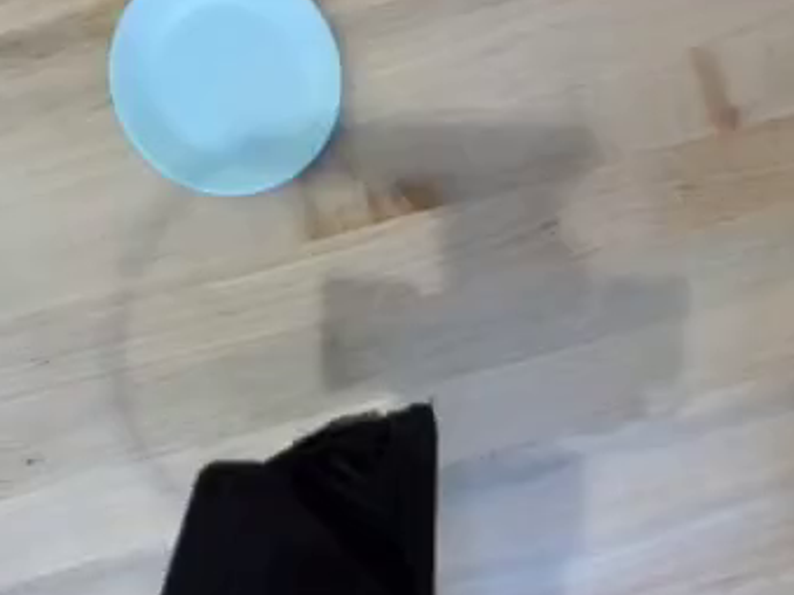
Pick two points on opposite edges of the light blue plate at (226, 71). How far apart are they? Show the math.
Real size ≈ 11.5 cm
Edges: (108, 77), (340, 77)
Apparent size = 340 - 108 = 232 px
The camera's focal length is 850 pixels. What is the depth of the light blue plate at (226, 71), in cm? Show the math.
Distance from the camera = focal length * real size / apparent size = 850 * 11.5 / 232 = 42.1 cm
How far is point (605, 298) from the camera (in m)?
0.466
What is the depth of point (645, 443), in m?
0.480
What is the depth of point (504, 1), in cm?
43.9
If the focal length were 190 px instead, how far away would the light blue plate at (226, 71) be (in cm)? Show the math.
Distance from the camera = focal length * real size / apparent size = 190 * 11.5 / 232 = 9.4 cm
